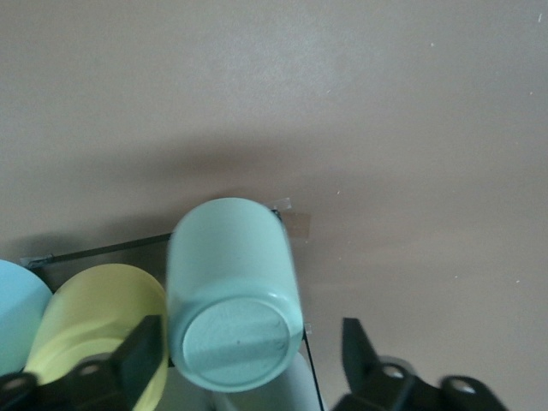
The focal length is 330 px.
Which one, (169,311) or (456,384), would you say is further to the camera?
(169,311)

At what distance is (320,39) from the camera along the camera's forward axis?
253 millimetres

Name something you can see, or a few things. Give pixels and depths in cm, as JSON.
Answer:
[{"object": "mint-green cup", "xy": [233, 295], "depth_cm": 14.0}, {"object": "yellow cup", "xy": [98, 321], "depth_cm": 15.2}, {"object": "light blue cup", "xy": [19, 312], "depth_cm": 17.9}]

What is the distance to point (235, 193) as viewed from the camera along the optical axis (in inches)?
11.05

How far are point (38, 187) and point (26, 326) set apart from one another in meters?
0.130

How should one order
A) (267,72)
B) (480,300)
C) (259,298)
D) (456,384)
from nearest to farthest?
(456,384) → (259,298) → (267,72) → (480,300)

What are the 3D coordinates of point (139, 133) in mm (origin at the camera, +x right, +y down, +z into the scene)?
(-107, -58, 260)

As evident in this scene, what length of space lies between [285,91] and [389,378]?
0.216 metres

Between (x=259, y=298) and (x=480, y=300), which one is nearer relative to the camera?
(x=259, y=298)

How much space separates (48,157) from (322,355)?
30.6 centimetres

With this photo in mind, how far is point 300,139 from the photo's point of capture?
27.3cm

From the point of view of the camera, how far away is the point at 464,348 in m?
0.351

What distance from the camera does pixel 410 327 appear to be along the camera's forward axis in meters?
0.337

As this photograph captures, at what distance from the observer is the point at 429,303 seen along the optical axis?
13.01 inches

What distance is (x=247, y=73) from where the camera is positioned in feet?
0.835

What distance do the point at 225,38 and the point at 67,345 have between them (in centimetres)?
22.0

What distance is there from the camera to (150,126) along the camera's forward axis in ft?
0.850

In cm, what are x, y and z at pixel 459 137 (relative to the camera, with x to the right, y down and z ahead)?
(15.8, -6.0, 28.4)
